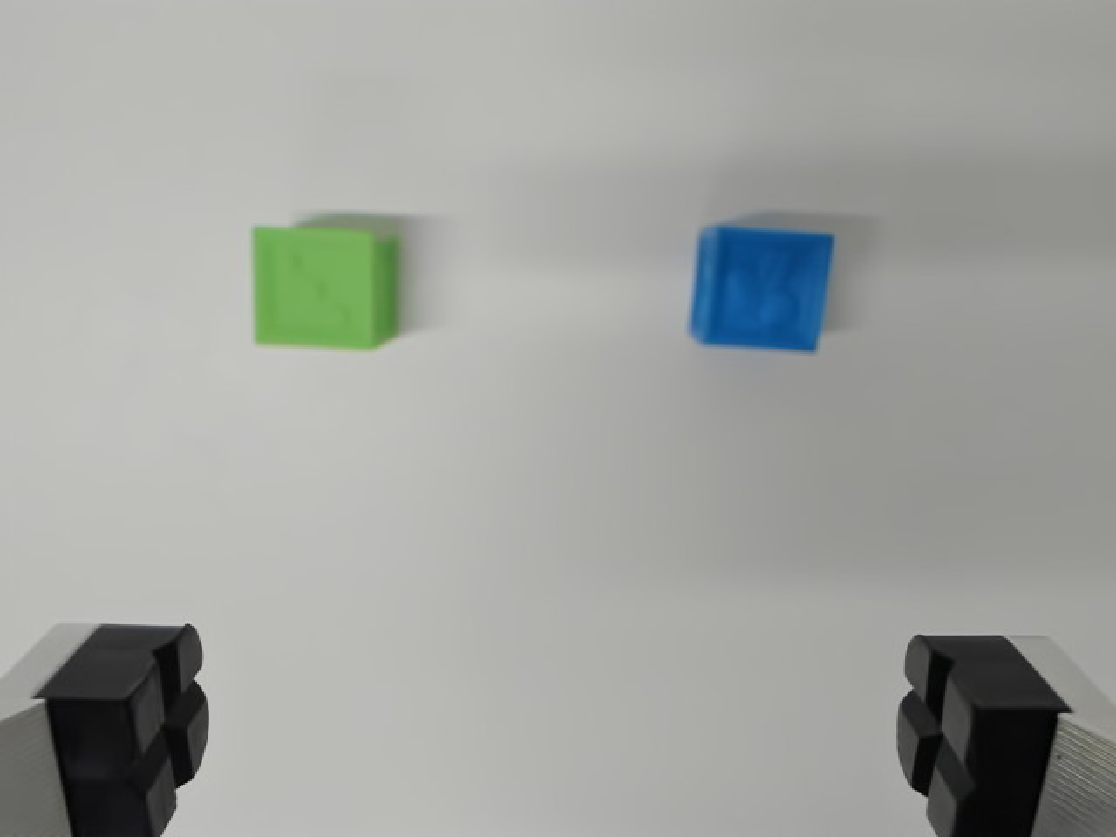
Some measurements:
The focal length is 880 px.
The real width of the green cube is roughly 7.0 cm.
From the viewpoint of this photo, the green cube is 40.9 cm away.
